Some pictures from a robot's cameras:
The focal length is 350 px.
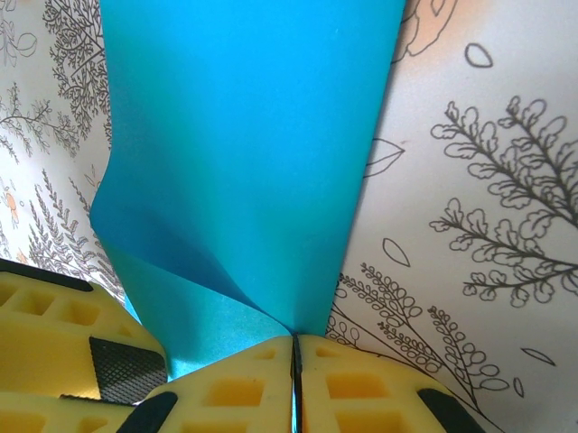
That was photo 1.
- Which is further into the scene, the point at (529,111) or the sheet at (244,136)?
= sheet at (244,136)
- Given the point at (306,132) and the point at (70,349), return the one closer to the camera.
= point at (306,132)
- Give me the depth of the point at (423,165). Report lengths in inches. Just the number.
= 2.5
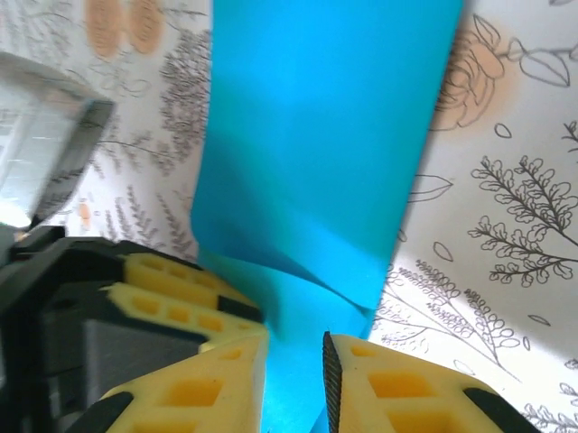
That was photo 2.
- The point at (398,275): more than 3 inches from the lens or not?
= Yes
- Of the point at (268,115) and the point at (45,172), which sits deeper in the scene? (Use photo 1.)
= point at (45,172)
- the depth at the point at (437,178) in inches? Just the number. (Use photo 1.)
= 2.4
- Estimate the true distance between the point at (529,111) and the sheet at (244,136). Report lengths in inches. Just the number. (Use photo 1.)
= 2.2
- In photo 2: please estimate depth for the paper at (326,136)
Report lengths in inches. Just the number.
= 4.7
